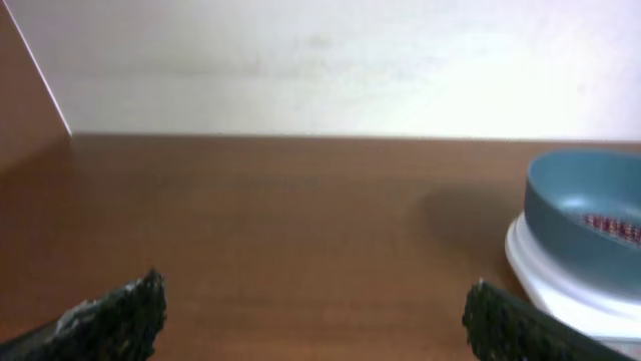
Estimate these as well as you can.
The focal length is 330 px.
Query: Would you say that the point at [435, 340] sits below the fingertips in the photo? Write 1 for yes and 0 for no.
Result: 1.
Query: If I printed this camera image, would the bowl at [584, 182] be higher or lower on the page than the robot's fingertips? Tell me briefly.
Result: The bowl at [584, 182] is higher in the camera image.
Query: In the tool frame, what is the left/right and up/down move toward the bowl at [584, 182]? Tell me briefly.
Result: It's 284 mm right and 81 mm down.
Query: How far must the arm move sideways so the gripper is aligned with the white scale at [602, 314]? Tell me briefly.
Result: 232 mm right, more or less.
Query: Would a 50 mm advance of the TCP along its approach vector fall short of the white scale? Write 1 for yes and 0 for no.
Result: 1
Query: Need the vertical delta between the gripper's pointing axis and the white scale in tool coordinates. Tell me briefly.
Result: Shift 143 mm down to line up.
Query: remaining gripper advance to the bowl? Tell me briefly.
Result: Roughly 242 mm ahead of the tips.
